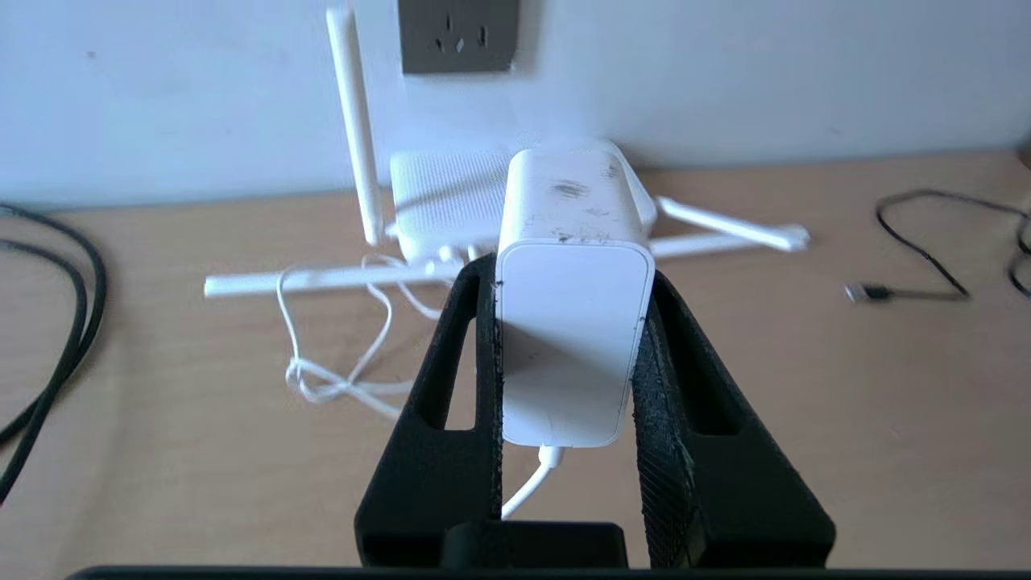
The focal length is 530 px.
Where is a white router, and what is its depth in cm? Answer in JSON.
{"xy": [449, 184], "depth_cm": 39.7}
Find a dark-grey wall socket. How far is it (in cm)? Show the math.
Position in the image: (456, 31)
Opposite edges: (400, 37), (516, 37)
Span in pixels = 516 − 400 = 116 px
Real span ≈ 8.6 cm
Depth = focal length × real span / span in pixels = 530 × 8.6 / 116 = 39.3 cm
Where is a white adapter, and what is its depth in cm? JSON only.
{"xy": [574, 275], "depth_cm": 9.1}
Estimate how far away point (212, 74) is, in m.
0.372
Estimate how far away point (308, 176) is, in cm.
44.4
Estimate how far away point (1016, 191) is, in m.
0.440
